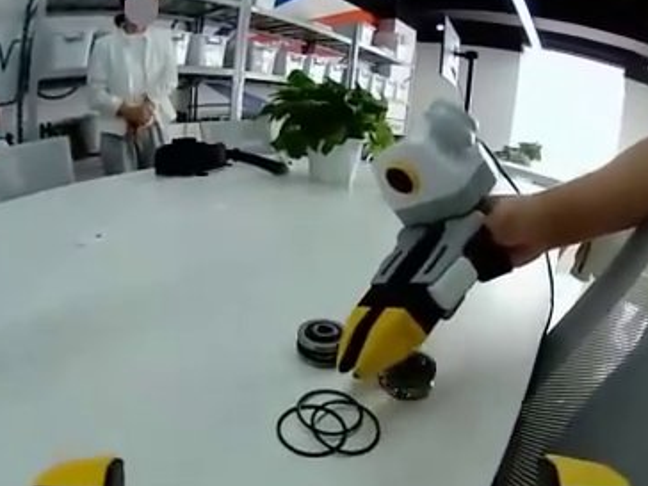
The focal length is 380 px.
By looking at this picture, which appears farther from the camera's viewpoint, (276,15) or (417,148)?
(276,15)

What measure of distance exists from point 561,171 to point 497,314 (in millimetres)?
5541

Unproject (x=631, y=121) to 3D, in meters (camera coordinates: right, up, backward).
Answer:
(4.380, 1.965, -3.909)

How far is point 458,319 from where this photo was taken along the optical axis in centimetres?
35.9

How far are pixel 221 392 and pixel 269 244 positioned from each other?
0.298 metres

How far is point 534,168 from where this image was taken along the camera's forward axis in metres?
4.238

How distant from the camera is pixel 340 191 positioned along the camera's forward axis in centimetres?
91.3

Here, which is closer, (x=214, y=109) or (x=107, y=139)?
(x=107, y=139)

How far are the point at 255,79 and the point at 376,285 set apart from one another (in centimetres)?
287.2

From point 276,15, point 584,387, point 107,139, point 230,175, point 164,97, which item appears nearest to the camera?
point 584,387

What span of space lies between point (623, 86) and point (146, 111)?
5.916 meters

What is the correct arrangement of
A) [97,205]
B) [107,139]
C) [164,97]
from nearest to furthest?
[97,205] → [107,139] → [164,97]

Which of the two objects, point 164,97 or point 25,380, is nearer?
point 25,380

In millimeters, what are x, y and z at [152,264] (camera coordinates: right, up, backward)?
(-215, -22, -436)

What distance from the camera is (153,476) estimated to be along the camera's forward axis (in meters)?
0.167

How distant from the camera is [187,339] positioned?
0.979 ft

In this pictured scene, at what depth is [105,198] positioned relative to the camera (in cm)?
76.5

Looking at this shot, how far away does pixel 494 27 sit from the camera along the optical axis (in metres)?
4.672

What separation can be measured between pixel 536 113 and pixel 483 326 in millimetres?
5674

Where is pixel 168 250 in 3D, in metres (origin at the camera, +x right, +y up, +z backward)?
(-0.214, -0.005, -0.486)

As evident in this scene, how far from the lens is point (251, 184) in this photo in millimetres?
928

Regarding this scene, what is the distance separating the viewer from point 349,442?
0.206 m

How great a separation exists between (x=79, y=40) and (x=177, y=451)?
228.7 centimetres
